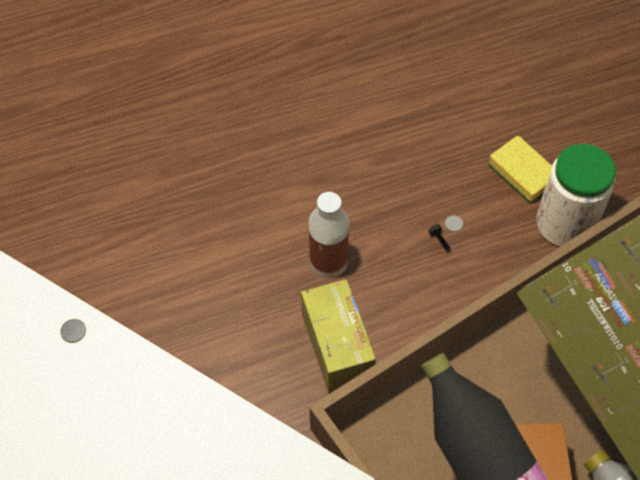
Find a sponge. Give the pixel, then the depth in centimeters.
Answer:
(521, 168), 160.0 centimeters

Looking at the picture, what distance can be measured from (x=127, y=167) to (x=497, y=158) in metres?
0.536

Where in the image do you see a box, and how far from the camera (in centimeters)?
(336, 333), 142.3 centimeters

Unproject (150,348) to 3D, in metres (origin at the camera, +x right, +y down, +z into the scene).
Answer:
(-0.150, 0.096, 0.991)

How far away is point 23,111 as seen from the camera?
1686 millimetres

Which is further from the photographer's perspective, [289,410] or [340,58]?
[340,58]

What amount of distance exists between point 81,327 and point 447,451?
0.468 meters

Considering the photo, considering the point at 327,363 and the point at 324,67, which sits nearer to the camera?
the point at 327,363

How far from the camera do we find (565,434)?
1.425 m

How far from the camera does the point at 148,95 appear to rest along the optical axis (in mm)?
1700

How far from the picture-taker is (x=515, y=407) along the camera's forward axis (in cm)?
144.3

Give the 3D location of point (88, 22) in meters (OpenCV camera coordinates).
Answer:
(-0.366, -0.344, 1.773)

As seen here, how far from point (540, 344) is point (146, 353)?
670 millimetres

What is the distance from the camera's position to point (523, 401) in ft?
4.748

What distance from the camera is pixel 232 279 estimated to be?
5.057 feet

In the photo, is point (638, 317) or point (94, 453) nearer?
point (94, 453)

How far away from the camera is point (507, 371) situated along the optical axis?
1468 millimetres

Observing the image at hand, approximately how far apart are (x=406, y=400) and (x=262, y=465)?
21.11 inches

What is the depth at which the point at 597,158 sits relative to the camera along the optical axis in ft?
4.812
